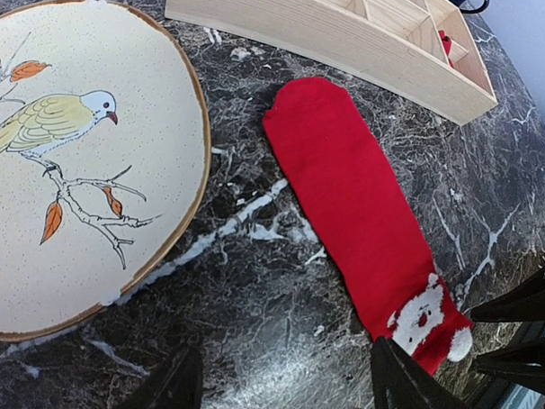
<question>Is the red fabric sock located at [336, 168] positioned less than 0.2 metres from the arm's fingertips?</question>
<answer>Yes.</answer>
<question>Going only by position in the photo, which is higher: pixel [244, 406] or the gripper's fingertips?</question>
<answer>The gripper's fingertips.</answer>
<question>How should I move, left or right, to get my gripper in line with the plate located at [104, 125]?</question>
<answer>left</answer>
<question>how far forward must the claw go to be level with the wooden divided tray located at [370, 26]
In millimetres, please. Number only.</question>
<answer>165</answer>
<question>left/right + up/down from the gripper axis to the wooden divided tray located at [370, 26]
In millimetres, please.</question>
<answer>63 right, 116 up</answer>
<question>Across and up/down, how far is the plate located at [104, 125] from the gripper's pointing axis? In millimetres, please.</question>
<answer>98 left, 59 up</answer>
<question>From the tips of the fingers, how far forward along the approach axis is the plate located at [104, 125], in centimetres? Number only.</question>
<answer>8.8</answer>
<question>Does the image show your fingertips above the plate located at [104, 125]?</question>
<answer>No.</answer>
